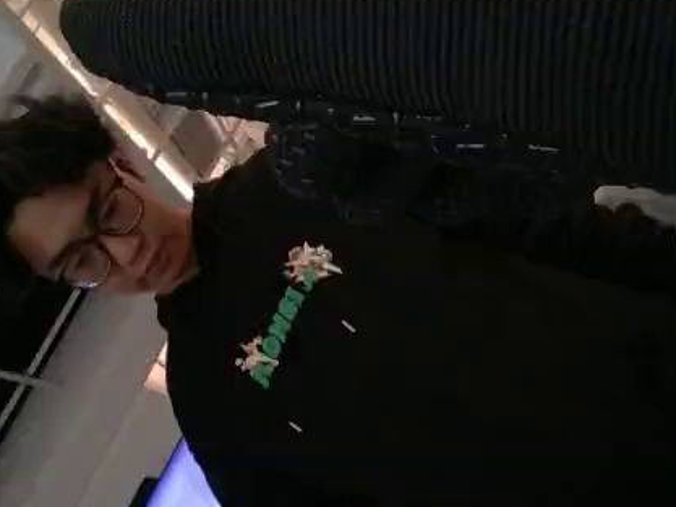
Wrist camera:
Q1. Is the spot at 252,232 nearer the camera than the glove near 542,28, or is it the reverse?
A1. glove near 542,28

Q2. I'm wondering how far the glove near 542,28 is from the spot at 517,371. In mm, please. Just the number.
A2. 560

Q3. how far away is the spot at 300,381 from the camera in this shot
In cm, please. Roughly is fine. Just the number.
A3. 63

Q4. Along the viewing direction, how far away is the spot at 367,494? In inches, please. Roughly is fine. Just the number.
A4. 25

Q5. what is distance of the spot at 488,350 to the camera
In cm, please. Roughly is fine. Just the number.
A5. 60

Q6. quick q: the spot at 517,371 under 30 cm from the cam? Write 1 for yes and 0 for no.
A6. 0

